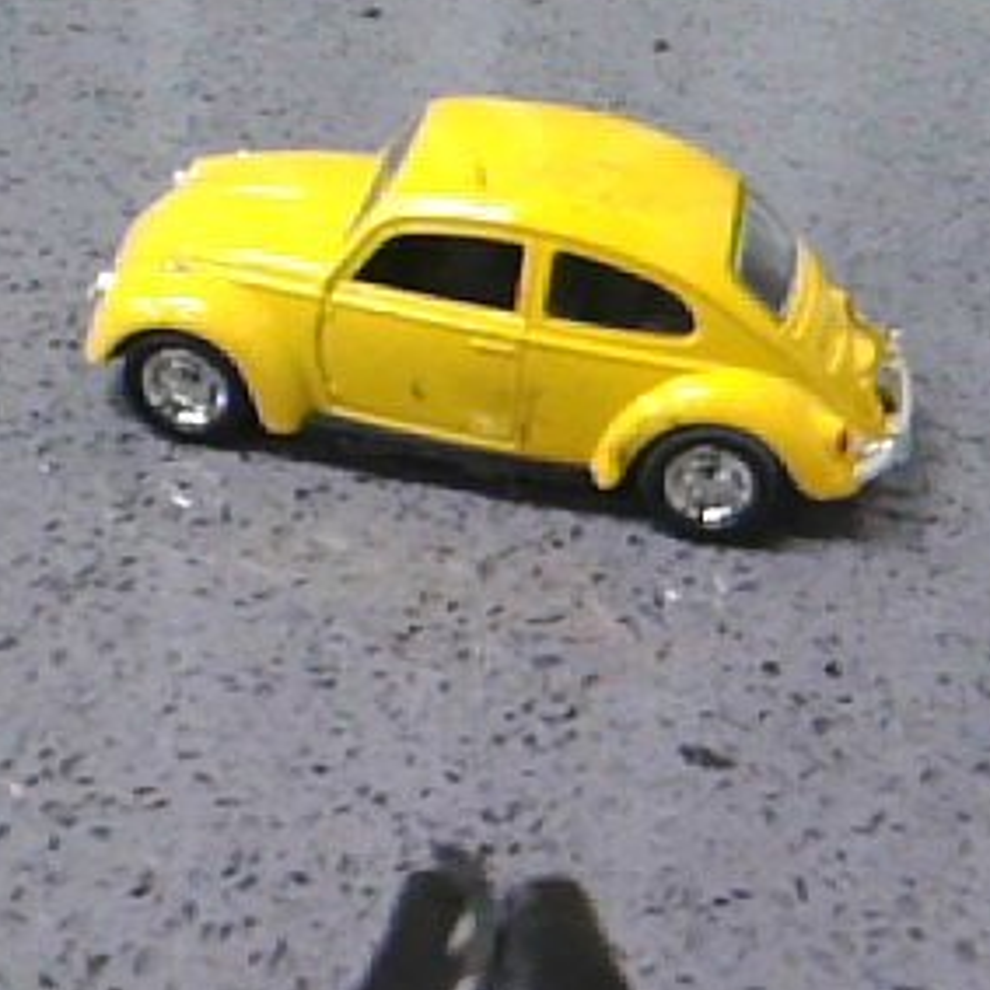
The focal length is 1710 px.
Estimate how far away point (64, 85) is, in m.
0.314
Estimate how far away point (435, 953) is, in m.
0.099
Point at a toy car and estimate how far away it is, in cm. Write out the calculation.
Location: (543, 281)
Endpoints: (135, 227), (905, 374)
Apparent span = √((905 - 135)² + (374 - 227)²) = 784 px
Physical span ≈ 10.6 cm
Distance from the camera = focal length · physical span / apparent span = 1710 · 10.6 / 784 = 23.1 cm
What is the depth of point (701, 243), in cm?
21.4
